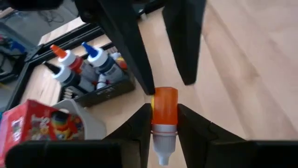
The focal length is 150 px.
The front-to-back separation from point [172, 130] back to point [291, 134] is 8.2 cm.
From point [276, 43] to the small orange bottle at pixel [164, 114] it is 25.2 cm.
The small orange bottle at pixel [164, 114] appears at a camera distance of 9.6 cm.
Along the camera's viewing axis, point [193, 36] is 9.9 cm out.
